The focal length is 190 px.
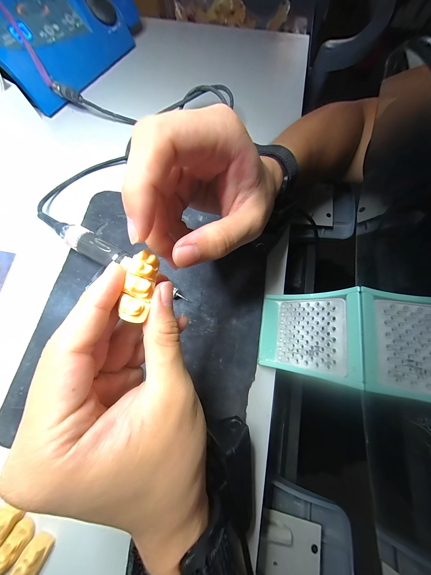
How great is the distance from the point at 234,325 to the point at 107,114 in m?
0.37

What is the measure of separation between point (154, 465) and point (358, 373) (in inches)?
5.45

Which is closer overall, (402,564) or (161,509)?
(161,509)

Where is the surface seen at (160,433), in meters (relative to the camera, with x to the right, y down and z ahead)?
(-0.025, 0.066, 0.085)

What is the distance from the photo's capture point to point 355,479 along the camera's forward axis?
14.65 inches

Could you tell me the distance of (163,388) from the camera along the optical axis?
0.300ft

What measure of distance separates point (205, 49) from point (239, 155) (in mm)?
577

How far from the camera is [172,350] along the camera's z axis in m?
0.10

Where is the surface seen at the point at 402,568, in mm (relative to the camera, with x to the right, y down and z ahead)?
(178, 266, 177)

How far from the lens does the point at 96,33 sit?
0.31 meters

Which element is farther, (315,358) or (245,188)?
(315,358)

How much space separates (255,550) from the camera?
6.21 inches

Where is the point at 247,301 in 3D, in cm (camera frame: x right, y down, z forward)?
(3.6, 1.6, 21.2)

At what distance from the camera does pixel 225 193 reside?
0.384ft

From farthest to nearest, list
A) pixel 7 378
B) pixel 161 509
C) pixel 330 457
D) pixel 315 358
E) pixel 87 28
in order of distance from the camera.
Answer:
pixel 330 457 → pixel 87 28 → pixel 7 378 → pixel 315 358 → pixel 161 509

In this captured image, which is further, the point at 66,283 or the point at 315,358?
the point at 66,283

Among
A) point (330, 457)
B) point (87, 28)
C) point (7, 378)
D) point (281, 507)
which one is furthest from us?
point (330, 457)

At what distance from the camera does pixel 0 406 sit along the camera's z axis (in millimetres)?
183

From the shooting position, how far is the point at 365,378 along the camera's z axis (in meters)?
0.13

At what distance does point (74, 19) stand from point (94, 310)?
0.50 metres

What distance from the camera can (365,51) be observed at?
414 mm

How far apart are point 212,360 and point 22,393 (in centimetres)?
19.3

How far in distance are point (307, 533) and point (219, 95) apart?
21.89 inches
